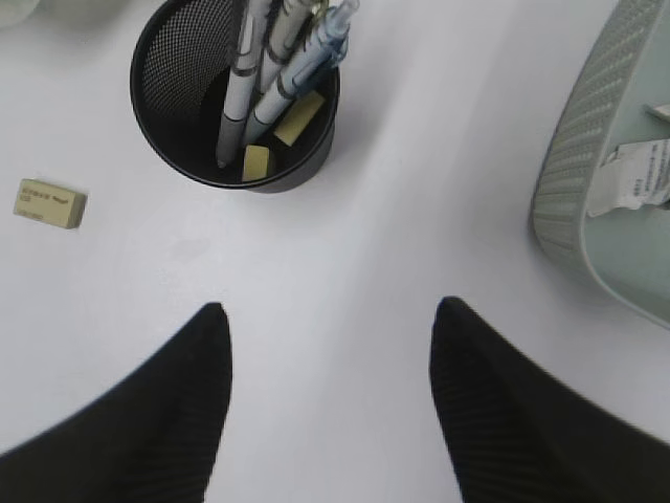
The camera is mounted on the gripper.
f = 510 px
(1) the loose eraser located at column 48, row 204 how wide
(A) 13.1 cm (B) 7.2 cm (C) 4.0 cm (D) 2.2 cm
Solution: (D)
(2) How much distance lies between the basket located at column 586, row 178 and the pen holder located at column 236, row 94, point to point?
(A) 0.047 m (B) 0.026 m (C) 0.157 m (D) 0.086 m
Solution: (C)
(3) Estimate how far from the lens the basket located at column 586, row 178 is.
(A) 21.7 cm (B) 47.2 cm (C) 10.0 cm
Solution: (A)
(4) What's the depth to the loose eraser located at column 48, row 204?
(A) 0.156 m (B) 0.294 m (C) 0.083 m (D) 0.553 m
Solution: (B)
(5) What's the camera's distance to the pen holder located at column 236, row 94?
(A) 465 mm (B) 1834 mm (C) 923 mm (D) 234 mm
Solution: (D)
